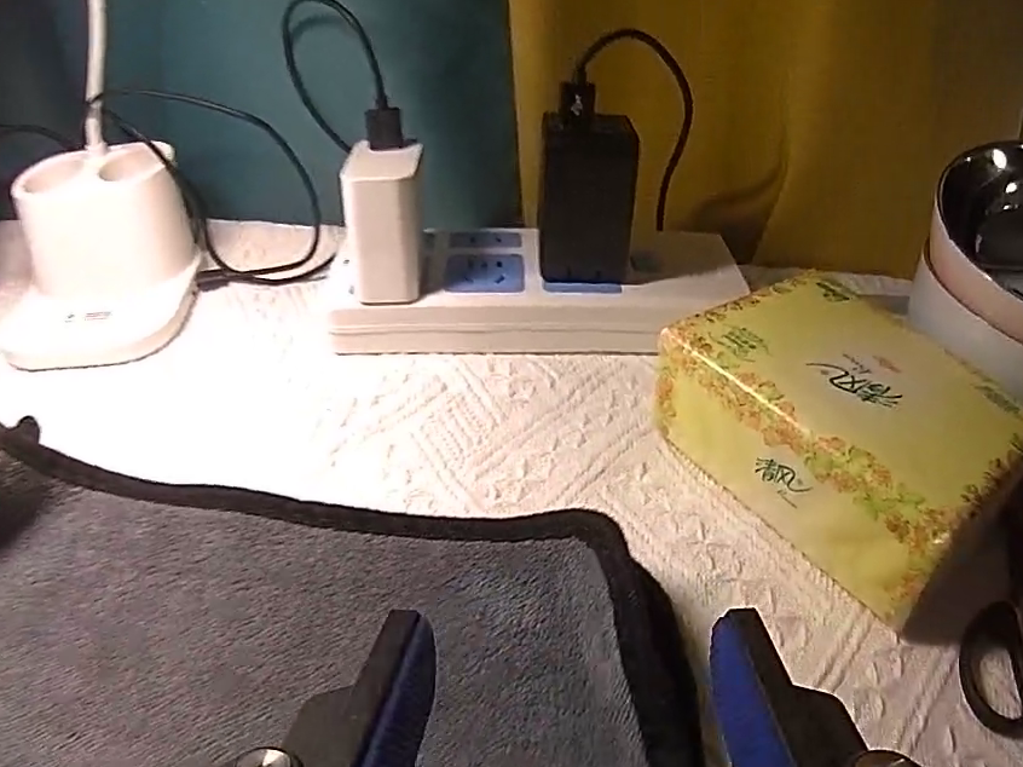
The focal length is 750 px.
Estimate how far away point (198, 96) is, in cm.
31.0
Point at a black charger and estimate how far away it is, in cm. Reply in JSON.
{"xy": [589, 203], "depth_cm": 29.2}
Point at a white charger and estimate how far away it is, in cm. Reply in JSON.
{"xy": [380, 221], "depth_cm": 27.3}
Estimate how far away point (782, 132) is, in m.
0.316
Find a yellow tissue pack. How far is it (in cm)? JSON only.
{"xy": [849, 439], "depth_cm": 21.2}
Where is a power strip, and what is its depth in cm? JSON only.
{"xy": [510, 306], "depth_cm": 30.5}
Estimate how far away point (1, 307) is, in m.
0.317
